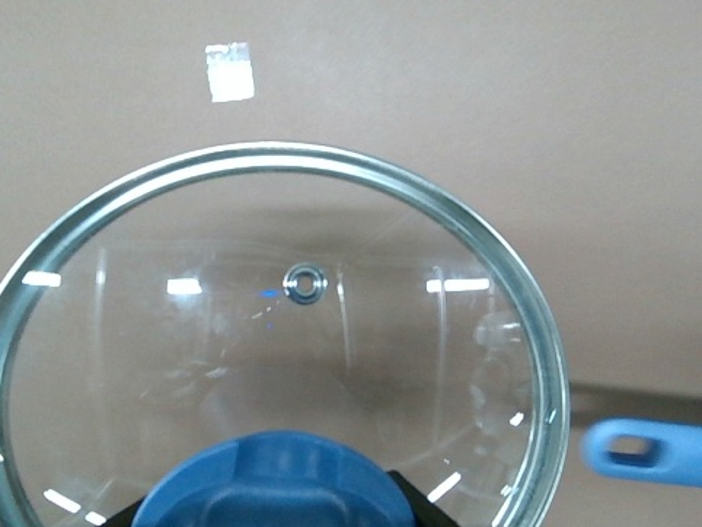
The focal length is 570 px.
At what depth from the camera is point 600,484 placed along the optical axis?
0.369 m

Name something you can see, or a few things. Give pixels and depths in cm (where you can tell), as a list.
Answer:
- lid (280, 306)
- handle (688, 454): 26.0 cm

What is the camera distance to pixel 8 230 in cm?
33.5

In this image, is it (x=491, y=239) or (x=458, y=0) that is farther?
(x=458, y=0)

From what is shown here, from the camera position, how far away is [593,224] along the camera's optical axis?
337 millimetres

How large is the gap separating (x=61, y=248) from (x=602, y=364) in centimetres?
31.5

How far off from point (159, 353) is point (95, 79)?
0.162m

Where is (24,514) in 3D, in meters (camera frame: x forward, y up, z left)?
(0.164, -0.076, 0.099)

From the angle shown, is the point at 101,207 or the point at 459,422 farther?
the point at 459,422

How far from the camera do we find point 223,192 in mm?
309

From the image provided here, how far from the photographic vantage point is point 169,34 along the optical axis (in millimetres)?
315

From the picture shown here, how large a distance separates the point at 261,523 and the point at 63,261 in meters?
0.095

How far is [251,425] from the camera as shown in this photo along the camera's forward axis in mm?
337

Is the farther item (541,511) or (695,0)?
(695,0)

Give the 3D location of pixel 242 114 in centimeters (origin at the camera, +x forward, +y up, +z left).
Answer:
(32.3, 8.6, 6.3)

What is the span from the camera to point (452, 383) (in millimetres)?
339

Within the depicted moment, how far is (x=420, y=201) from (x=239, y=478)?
0.296 ft

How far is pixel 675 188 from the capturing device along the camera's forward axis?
33.3 cm
